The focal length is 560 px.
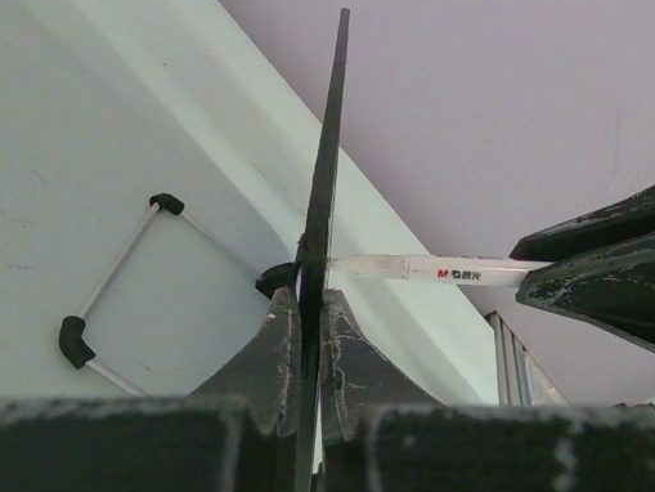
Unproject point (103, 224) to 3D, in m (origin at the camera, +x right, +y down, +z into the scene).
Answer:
(-0.137, -0.013, 0.337)

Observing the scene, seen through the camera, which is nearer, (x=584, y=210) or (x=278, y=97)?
(x=278, y=97)

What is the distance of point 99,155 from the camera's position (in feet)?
1.222

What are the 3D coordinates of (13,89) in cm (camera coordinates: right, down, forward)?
(-19.9, -9.9, 34.4)

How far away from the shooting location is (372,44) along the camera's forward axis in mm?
739

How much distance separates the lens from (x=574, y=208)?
76.1 centimetres

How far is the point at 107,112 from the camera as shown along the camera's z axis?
40.6cm

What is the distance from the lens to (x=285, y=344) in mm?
102

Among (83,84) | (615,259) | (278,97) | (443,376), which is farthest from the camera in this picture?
(278,97)

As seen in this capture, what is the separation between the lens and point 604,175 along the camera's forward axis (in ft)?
2.435

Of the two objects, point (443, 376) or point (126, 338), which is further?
point (443, 376)

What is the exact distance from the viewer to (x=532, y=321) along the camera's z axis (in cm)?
86.5

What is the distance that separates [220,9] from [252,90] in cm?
16.3

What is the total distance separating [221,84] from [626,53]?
0.497 meters

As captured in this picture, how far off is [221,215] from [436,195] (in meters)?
0.435

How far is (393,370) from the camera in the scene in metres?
0.092

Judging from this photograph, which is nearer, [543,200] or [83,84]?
[83,84]

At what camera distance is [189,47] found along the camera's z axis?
22.84 inches

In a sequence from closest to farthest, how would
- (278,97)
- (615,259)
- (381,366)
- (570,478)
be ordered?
(570,478)
(381,366)
(615,259)
(278,97)

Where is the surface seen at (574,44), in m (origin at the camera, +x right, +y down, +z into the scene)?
(0.311, -0.253, 0.689)

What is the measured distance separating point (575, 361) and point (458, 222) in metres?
0.298

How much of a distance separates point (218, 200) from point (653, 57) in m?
0.575

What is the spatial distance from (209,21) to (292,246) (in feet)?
1.110
